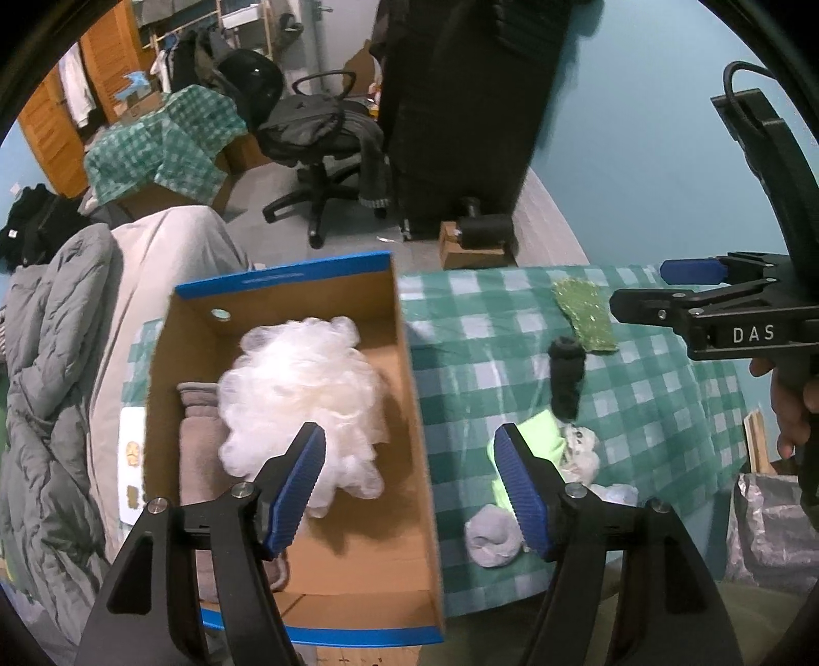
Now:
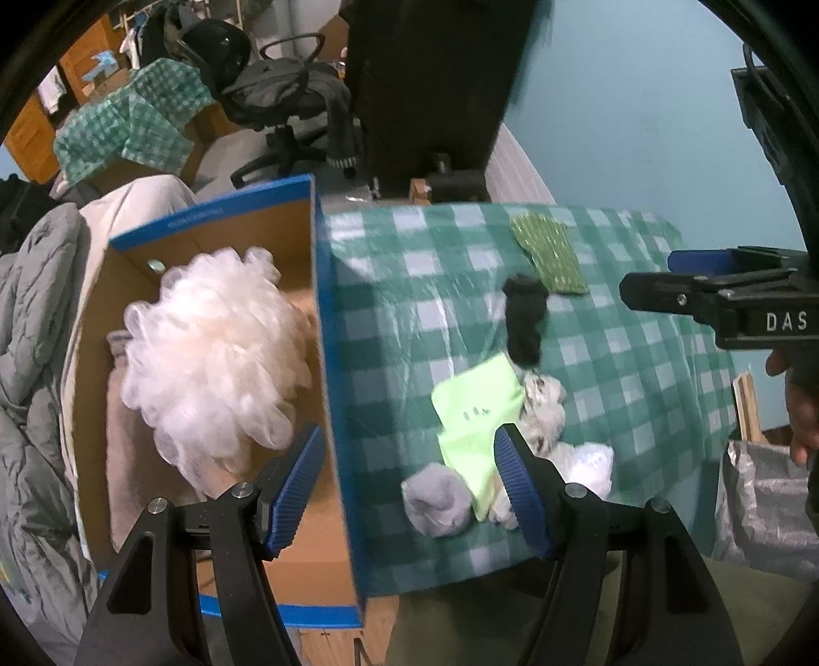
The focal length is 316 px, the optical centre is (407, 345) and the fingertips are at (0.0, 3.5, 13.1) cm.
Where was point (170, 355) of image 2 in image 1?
[272, 419]
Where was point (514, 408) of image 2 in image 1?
[556, 456]
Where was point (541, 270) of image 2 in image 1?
[579, 332]
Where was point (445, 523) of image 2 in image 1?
[502, 555]
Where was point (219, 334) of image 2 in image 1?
[316, 399]
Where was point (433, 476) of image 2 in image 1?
[492, 515]
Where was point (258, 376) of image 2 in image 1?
[357, 439]
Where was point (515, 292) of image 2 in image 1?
[560, 356]
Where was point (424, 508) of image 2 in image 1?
[483, 543]
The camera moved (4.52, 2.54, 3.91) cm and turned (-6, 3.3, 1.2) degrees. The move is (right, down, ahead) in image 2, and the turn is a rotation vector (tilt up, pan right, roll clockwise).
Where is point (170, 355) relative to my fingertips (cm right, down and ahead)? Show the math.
In image 1: (272, 419)
Lens distortion: too large to triangulate
Depth by eye ≈ 15.5 cm
Right of the camera ≈ -14.7 cm
Down from the camera ≈ 0.6 cm
Offset = (right, down, depth) - fingertips = (-14.7, 0.6, 15.5) - (0.0, 3.5, 13.1) = (-14.7, -2.9, 2.4) cm
Would closing now pinch that exact spot? no
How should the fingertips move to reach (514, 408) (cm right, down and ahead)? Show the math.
In image 1: (556, 456)
Lens distortion: too large to triangulate
Depth by eye ≈ 26.6 cm
Right of the camera ≈ 9.5 cm
Down from the camera ≈ 5.6 cm
Offset = (right, down, depth) - fingertips = (9.5, 5.6, 26.6) - (0.0, 3.5, 13.1) = (9.5, 2.1, 13.5) cm
Would closing now pinch that exact spot? no
